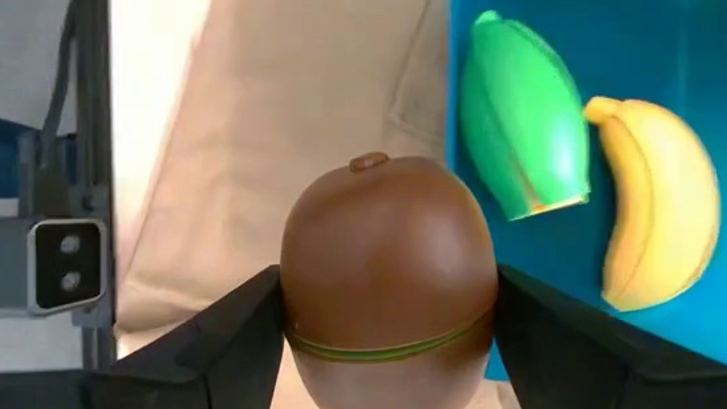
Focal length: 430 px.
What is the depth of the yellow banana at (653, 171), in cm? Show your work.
Real size ~ 8.4 cm
Edge pixels: (646, 102), (667, 299)
Apparent size = sqrt((667 - 646)**2 + (299 - 102)**2) = 198 px
Depth = focal length * real size / apparent size = 430 * 8.4 / 198 = 18.2 cm
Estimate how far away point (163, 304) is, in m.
0.237
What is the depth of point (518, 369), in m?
0.088
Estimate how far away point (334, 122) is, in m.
0.223
